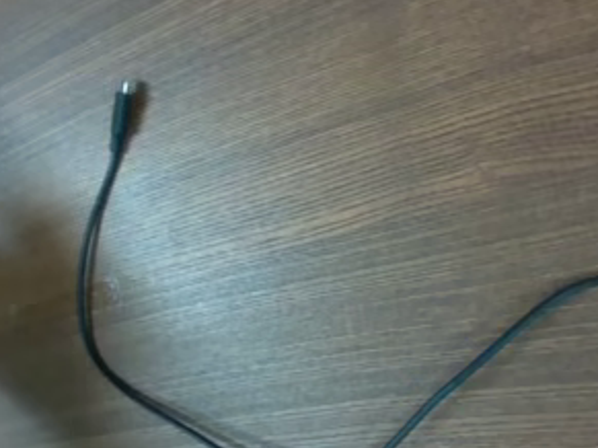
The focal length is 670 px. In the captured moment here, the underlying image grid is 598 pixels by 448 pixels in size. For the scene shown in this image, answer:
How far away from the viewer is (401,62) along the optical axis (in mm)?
325

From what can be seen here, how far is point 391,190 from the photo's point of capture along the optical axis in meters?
0.325

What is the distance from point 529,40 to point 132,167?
0.713ft

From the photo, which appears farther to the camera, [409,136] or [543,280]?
[409,136]

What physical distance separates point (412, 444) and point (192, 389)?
124mm

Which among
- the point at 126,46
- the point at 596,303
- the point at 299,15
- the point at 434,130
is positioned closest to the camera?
the point at 596,303

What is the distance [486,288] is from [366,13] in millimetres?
143

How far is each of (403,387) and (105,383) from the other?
18.0 cm

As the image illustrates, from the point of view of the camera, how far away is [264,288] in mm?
349

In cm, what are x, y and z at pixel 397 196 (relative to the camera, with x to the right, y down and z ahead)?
(4.6, -1.3, 32.3)

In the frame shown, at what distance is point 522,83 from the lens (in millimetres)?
304

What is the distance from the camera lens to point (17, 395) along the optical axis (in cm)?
41.5

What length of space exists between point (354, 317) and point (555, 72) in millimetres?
142

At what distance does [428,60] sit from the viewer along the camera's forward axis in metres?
0.320

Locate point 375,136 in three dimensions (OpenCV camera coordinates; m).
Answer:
(0.036, -0.042, 0.329)

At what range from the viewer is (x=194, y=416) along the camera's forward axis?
0.363 meters

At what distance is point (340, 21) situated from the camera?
338mm

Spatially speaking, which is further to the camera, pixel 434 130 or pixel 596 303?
pixel 434 130

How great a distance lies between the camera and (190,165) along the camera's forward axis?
14.52 inches

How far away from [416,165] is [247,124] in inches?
3.65

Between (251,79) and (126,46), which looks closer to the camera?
(251,79)

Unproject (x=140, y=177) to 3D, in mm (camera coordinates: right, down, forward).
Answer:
(-91, -26, 382)

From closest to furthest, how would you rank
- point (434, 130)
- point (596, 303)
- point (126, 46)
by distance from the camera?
point (596, 303)
point (434, 130)
point (126, 46)
